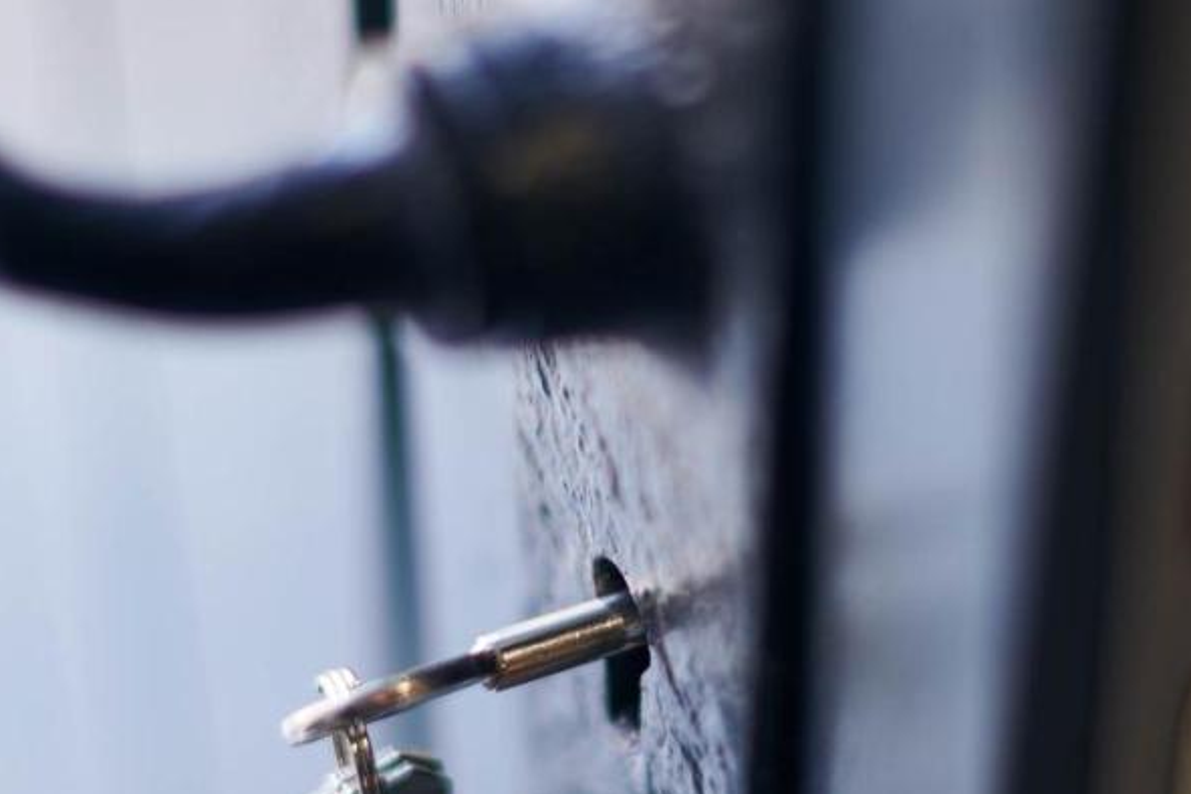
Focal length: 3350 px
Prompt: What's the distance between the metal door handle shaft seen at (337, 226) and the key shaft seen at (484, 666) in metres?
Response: 0.066 m or so.

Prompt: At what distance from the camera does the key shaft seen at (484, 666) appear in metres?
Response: The key shaft seen at (484, 666) sits about 0.347 m away.

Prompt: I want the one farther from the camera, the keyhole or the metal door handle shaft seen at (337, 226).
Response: the keyhole

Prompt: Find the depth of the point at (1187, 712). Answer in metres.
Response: 0.279 m from the camera.

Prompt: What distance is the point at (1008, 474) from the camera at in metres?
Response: Roughly 0.260 m.

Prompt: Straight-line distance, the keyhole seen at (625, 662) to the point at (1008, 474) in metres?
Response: I'd say 0.106 m.

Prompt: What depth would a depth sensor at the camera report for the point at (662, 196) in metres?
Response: It's 0.289 m away.

